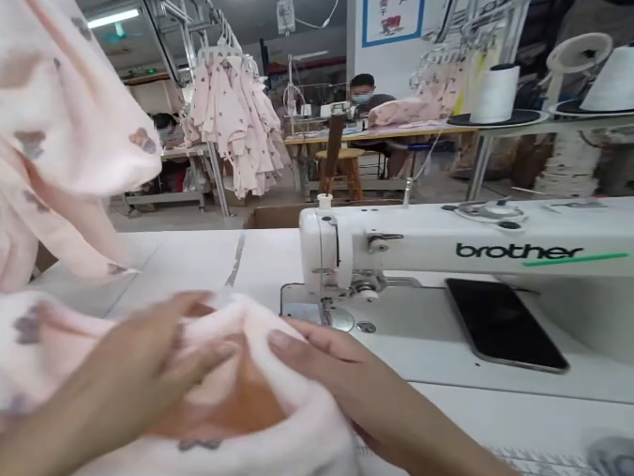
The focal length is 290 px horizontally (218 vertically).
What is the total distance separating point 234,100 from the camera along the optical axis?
5.116 feet

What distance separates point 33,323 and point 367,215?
33.4 centimetres

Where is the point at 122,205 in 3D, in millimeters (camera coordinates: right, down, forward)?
(-1674, -353, 2210)

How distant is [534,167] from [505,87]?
9.127 feet

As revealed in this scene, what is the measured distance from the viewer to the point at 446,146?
2505 mm

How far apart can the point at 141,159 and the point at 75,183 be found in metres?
0.084

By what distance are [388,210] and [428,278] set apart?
0.264 m

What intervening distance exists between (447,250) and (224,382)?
261mm

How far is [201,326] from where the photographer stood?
0.692ft

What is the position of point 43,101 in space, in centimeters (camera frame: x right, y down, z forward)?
(-24.3, -16.6, 18.4)

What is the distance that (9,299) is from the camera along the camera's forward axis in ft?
0.510

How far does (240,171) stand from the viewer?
1926 millimetres

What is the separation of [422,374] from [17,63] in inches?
23.87

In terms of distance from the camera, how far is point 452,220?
36.0 centimetres

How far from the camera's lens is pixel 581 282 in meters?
0.456

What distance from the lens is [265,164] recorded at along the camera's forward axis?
197.2 centimetres

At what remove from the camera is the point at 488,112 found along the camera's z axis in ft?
1.863

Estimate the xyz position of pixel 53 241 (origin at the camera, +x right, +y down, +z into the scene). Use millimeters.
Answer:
(-329, 14, 296)
